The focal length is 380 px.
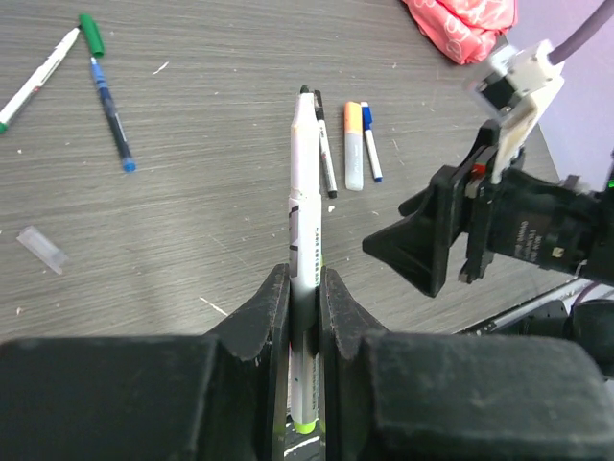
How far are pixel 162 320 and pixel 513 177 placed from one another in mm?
305

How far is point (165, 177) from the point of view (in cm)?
36.9

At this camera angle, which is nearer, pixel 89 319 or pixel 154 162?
pixel 89 319

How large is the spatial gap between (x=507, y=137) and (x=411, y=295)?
0.28 metres

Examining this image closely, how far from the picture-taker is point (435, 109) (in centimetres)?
58.1

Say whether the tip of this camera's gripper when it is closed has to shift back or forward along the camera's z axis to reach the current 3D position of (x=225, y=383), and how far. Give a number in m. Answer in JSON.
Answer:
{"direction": "back", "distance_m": 0.106}

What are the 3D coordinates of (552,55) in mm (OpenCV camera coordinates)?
(122, -88, 185)

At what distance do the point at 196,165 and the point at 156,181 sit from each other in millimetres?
43

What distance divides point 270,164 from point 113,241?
0.594 ft

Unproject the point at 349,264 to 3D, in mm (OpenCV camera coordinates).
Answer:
(50, 38, 441)

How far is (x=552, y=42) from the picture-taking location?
0.71 m

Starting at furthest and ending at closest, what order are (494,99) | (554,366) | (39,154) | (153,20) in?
(153,20), (39,154), (494,99), (554,366)

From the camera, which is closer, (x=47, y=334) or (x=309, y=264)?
(x=309, y=264)

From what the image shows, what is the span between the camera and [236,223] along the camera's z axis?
1.282 ft

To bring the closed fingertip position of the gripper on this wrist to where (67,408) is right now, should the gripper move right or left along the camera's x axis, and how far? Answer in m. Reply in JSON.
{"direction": "left", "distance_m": 0.017}

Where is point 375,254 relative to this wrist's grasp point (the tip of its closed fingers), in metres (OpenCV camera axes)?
(0.060, 0.002, 0.169)

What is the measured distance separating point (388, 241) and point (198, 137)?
23.0 centimetres

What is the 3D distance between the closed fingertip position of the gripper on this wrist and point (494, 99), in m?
0.16

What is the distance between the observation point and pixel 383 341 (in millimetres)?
40

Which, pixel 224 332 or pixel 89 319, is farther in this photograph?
pixel 89 319

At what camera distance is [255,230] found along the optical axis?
39.8 centimetres

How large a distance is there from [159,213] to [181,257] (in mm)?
47

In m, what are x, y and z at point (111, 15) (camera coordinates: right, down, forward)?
(-0.203, -0.225, 0.385)

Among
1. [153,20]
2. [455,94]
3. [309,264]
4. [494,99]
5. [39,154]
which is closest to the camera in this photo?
[309,264]

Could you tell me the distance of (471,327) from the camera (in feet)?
1.66

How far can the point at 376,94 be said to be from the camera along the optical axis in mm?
531

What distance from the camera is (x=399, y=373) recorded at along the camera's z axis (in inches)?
1.40
